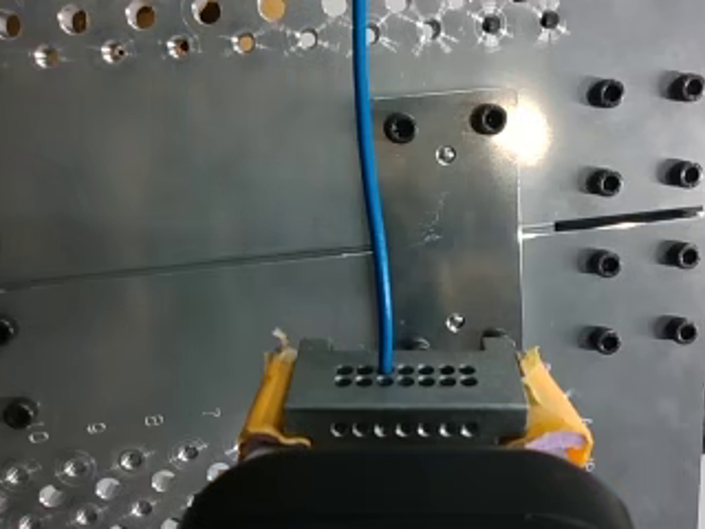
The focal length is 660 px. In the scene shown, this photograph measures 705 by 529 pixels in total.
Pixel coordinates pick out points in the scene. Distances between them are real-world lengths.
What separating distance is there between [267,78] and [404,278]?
0.080 m

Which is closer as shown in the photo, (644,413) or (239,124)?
(239,124)

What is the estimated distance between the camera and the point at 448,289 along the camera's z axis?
234mm

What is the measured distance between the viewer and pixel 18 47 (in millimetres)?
212

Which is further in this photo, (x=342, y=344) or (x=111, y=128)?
(x=342, y=344)

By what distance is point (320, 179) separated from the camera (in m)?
0.226

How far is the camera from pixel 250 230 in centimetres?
22.9

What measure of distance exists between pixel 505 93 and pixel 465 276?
63 mm

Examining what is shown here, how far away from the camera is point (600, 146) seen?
23.0 centimetres

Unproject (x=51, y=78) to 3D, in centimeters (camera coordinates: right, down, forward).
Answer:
(-9.3, -5.7, 21.4)

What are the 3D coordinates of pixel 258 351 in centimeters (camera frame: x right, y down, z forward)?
(-3.3, 3.1, 23.9)

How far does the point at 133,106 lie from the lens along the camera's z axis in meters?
0.218

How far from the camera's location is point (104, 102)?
0.217m

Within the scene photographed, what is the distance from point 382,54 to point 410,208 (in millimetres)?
51

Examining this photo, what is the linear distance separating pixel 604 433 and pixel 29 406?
0.696 feet

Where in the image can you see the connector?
[406,391]

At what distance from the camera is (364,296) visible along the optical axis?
237 millimetres
